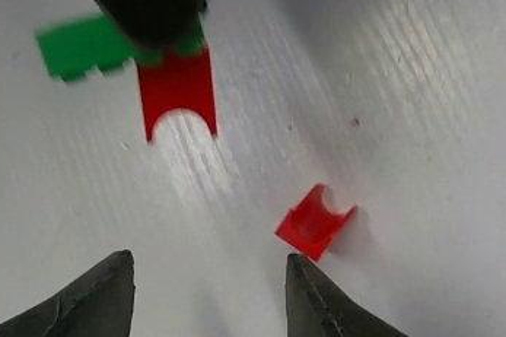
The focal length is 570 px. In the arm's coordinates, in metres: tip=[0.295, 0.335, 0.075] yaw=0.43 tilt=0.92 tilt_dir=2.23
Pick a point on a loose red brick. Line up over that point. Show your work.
Loose red brick: pixel (315, 219)
Where the gripper would land: (262, 248)
Error right in the image ~ 0.020 m
Error up in the image ~ 0.011 m
Image right, in the arm's axes = (cos(yaw), sin(yaw)) = (cos(0.43), sin(0.43)) = (0.909, 0.417)
Image up, in the arm's axes = (-sin(yaw), cos(yaw)) = (-0.417, 0.909)
Move = error right * image right + error up * image up = 0.020 * (0.909, 0.417) + 0.011 * (-0.417, 0.909) = (0.014, 0.018) m
Target = tip + move = (0.295, 0.335) + (0.014, 0.018) = (0.309, 0.353) m
Distance to move = sqrt(0.014**2 + 0.018**2) = 0.023 m
Lined up before moving (within 0.02 m)? 0.023 >= 0.02, so no
